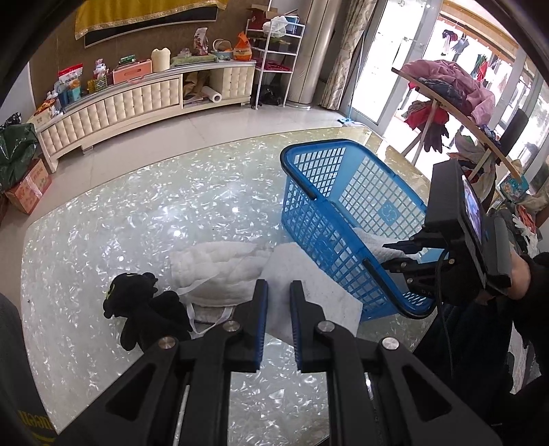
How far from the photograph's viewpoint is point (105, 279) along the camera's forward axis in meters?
0.232

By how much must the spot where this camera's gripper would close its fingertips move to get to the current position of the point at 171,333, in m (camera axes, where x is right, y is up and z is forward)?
(-0.115, -0.078, 0.058)

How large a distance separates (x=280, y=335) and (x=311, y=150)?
0.814 ft

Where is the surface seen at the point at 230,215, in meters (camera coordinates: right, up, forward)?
(-0.079, 0.025, 0.345)

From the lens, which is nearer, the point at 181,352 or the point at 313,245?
the point at 181,352

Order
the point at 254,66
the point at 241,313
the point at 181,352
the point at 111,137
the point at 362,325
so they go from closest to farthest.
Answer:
the point at 181,352 → the point at 241,313 → the point at 362,325 → the point at 111,137 → the point at 254,66

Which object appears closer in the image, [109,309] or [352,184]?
[109,309]

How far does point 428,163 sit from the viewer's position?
4.879 ft

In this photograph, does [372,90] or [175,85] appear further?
[372,90]

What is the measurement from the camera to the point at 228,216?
343 mm

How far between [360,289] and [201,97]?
1.676 m

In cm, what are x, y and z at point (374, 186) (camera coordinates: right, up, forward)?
(16.6, 7.4, 32.7)

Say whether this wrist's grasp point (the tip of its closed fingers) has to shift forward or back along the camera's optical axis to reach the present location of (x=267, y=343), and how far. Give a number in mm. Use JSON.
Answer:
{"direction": "forward", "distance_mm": 108}

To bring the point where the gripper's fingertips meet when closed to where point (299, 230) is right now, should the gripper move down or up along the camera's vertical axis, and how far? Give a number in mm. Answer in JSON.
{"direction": "up", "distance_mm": 34}

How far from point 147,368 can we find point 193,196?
342mm

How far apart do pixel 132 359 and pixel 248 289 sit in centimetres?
19.0

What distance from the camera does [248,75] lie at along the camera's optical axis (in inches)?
51.23

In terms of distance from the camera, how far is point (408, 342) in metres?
0.262

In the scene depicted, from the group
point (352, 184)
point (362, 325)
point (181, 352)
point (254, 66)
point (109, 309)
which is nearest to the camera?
point (181, 352)

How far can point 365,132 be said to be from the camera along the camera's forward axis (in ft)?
2.217

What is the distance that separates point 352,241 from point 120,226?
354 mm

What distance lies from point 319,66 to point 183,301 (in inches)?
79.79

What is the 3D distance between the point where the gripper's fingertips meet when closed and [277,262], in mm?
15

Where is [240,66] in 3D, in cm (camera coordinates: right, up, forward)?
(-27.1, 120.7, 118.4)

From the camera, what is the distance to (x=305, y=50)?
1285mm

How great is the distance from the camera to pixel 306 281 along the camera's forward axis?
13.3 centimetres

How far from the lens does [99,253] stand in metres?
0.251
